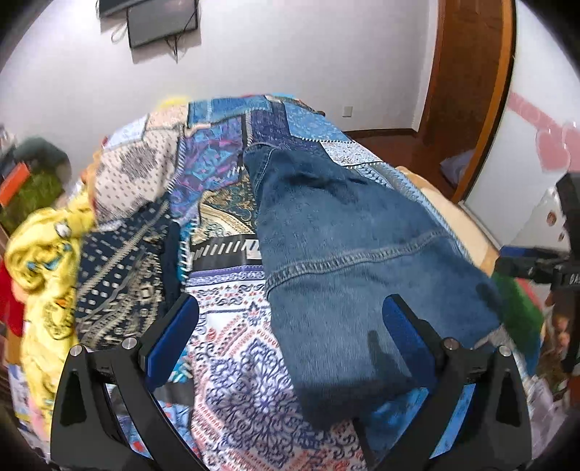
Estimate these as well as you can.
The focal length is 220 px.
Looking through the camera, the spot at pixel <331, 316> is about 159 millimeters away.
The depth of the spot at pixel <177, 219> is 363 millimeters.
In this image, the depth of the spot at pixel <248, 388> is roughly 177 millimeters.
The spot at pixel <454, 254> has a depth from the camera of 197 millimeters.
